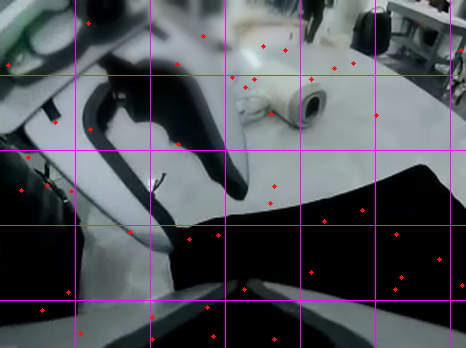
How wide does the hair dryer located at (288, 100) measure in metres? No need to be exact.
0.07 m
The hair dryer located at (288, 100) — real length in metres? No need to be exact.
0.12 m
